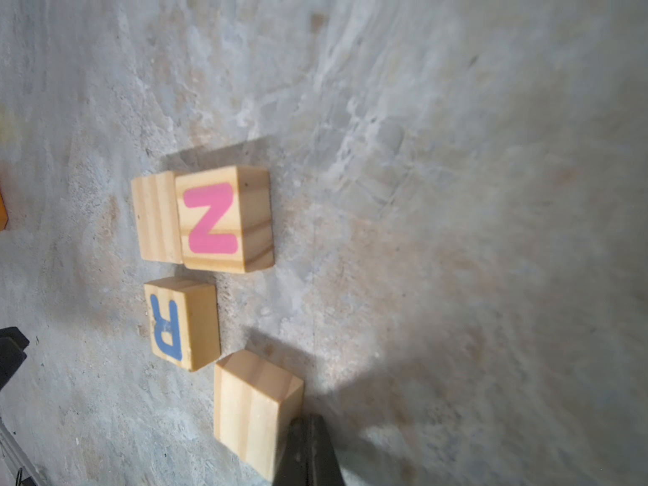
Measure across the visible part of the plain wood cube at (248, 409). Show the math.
Actual span ≈ 3.3 cm
Edges: (231, 450), (269, 362)
Span in pixels = √((269 - 231)² + (450 - 362)²) = 96 px
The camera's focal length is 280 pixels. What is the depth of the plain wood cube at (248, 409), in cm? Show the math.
Depth = focal length × actual span / span in pixels = 280 × 3.3 / 96 = 9.6 cm
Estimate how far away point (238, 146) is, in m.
0.096
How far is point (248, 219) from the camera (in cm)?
8.4
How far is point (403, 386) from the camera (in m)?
0.077
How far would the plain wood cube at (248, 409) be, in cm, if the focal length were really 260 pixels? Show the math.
Depth = focal length × actual span / span in pixels = 260 × 3.3 / 96 = 8.9 cm
